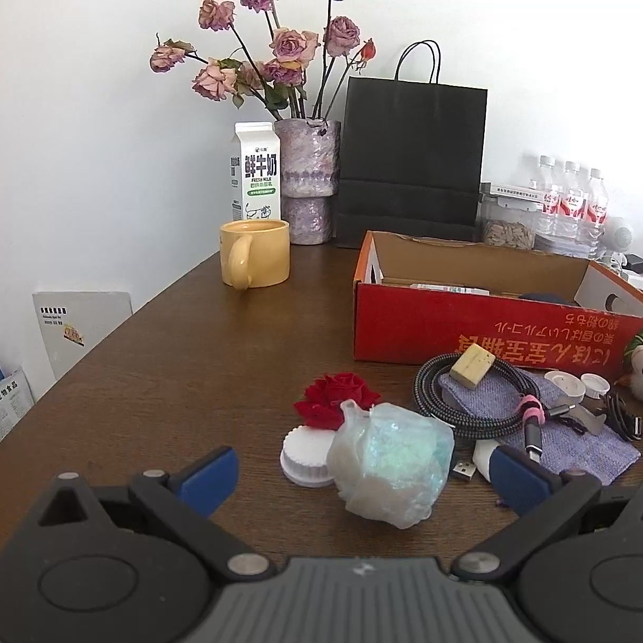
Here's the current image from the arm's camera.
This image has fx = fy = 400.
| gripper opening for the plastic bag seen at <389, 458> | 0.055 m. |
| the white ribbed lid seen at <307, 446> observed depth | 0.221 m. |
| point-to-point distance the yellow mug seen at <254, 246>–the milk carton seen at <254, 160> | 0.232 m. |
| distance from the cardboard box seen at <403, 325> to the white ribbed lid seen at <307, 446> | 0.139 m. |
